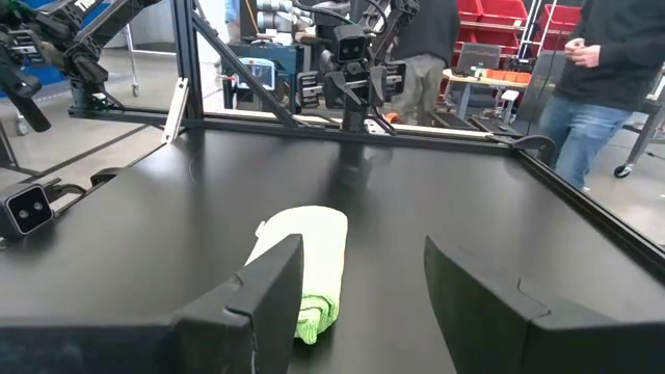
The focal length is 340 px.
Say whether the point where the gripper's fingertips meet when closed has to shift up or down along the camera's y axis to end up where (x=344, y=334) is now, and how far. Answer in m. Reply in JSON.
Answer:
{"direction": "down", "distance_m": 0.102}

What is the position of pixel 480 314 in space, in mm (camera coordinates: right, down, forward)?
(32, 27, 73)

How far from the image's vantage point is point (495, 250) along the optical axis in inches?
16.00

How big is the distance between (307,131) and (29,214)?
1.638 ft

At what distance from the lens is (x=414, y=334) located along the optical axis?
0.28 metres

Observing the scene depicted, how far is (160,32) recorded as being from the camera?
4137mm

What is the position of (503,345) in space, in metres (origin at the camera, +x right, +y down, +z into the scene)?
(0.033, 0.030, 0.065)

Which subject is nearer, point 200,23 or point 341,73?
point 341,73

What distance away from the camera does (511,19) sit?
374.2cm

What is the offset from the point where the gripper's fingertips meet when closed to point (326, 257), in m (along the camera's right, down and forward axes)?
(-0.015, 0.044, 0.198)

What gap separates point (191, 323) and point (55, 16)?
2.937 feet

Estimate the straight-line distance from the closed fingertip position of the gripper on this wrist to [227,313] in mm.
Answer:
58

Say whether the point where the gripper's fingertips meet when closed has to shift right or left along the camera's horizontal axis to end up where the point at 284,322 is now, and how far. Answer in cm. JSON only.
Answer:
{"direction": "left", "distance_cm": 2.2}

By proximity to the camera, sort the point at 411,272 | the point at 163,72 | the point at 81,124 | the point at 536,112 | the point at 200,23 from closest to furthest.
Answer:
the point at 411,272 → the point at 200,23 → the point at 536,112 → the point at 81,124 → the point at 163,72

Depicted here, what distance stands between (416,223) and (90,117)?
750mm

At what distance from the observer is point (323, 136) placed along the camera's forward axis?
2.454 feet

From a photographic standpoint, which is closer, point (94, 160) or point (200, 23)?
point (200, 23)

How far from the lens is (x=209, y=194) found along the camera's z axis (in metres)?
0.48

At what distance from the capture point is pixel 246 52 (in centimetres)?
252.6

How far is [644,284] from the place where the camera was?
370 mm

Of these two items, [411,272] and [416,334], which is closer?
[416,334]

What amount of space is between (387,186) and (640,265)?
13.07 inches

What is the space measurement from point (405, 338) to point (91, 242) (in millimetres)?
337

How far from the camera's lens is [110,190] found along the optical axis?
0.47 m

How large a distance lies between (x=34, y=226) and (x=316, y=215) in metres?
0.30

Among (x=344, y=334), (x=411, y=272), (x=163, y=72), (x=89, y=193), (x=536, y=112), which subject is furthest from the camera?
(x=163, y=72)

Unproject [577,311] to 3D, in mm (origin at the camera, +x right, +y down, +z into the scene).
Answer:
(45, 22, 61)
